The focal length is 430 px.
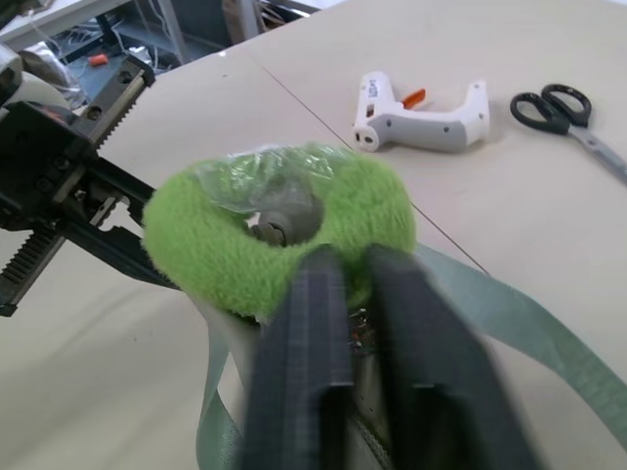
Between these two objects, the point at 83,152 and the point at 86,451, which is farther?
the point at 86,451

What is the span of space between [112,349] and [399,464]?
27.8 cm

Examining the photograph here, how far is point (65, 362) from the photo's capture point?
29.6 centimetres

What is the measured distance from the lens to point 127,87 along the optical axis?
0.628 feet

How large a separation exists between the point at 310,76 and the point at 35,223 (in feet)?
1.309

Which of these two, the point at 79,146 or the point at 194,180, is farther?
the point at 79,146

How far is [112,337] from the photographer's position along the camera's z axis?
303 millimetres

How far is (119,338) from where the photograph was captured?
30.1 cm

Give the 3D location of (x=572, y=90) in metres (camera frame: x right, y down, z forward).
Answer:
(0.234, -0.131, 0.387)

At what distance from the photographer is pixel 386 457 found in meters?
0.073

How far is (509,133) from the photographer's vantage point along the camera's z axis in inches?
14.99

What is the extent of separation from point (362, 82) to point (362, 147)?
0.268 feet

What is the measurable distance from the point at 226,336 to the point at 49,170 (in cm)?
10.3

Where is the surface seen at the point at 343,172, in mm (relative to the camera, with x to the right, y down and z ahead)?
(8, -17, 114)

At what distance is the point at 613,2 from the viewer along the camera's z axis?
491 millimetres

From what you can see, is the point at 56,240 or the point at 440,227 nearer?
the point at 56,240

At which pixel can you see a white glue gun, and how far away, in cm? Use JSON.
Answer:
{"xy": [421, 117], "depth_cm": 36.7}

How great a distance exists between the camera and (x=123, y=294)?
12.82 inches
